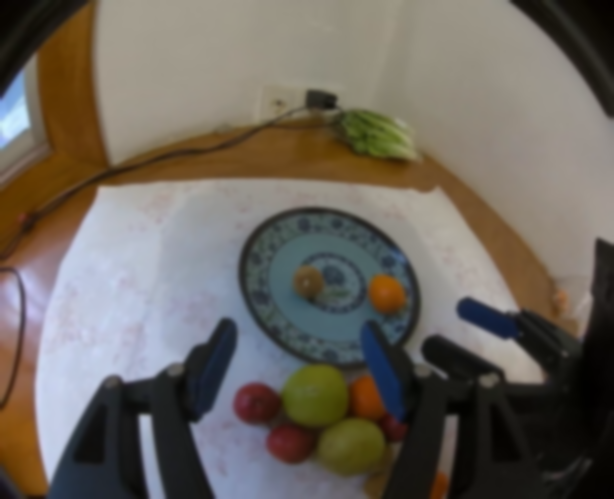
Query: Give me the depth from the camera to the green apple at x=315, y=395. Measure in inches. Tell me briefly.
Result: 4.9 in.
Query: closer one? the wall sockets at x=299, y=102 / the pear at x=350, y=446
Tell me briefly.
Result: Should be the pear.
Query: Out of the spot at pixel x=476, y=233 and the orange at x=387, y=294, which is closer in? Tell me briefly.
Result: Should be the orange at x=387, y=294.
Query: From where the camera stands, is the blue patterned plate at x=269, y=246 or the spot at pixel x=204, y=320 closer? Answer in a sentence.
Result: It looks like the spot at pixel x=204, y=320 is nearer.
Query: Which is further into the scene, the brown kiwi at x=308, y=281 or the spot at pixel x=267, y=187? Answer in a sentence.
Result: The farther one is the spot at pixel x=267, y=187.
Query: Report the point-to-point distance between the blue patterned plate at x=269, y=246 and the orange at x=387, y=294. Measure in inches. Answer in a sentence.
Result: They're about 4.7 in apart.
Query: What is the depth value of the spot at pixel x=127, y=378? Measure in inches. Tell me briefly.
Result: About 5.2 in.
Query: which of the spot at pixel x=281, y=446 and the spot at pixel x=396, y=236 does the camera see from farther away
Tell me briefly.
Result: The spot at pixel x=396, y=236, by depth.
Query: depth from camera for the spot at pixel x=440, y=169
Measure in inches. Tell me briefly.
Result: About 21.0 in.
